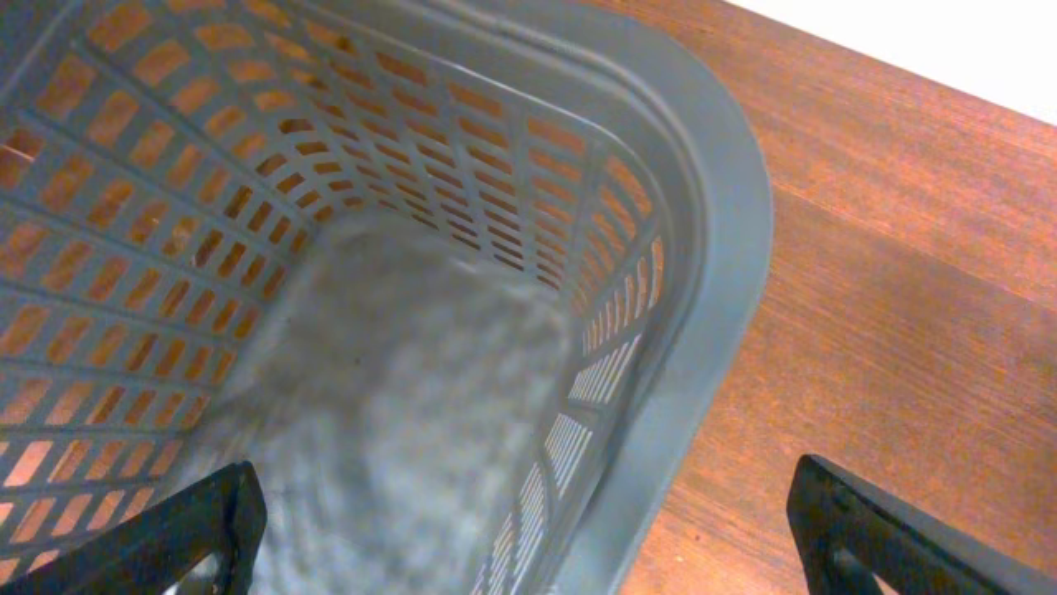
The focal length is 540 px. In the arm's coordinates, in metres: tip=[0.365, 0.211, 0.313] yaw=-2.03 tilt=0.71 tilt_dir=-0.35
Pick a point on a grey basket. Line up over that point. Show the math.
Grey basket: at (222, 123)
Spot straight below the gripper: (565, 448)
Error right in the picture ~ -0.192 m
Error up in the picture ~ 0.181 m
Picture right, in the arm's axes = (cos(yaw), sin(yaw)) = (cos(-2.03), sin(-2.03)) = (-0.443, -0.896)
Picture up, in the arm's axes = (-sin(yaw), cos(yaw)) = (0.896, -0.443)
Move = error right * picture right + error up * picture up = -0.192 * (-0.443, -0.896) + 0.181 * (0.896, -0.443) = (0.247, 0.092) m
Goal = tip + move = (0.365, 0.211) + (0.247, 0.092) = (0.612, 0.303) m
Length of the move = sqrt(0.247**2 + 0.092**2) = 0.264 m
Lined up before the move (within 0.02 m)? 0.264 >= 0.02, so no
